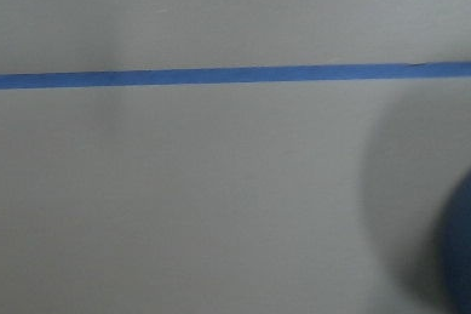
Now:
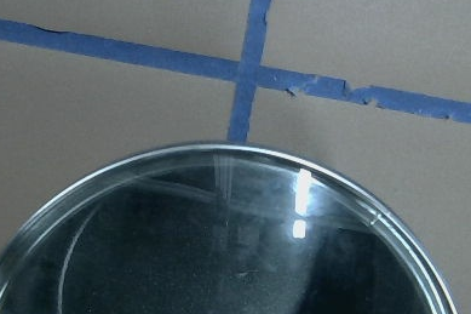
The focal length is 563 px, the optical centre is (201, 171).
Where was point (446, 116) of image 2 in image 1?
out of view
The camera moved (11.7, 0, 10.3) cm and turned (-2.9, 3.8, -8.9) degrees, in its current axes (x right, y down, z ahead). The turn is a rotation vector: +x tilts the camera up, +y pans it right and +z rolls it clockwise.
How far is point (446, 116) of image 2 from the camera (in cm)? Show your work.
Same point in image 1: out of view, so can't triangulate
Depth ≈ 27.6 cm
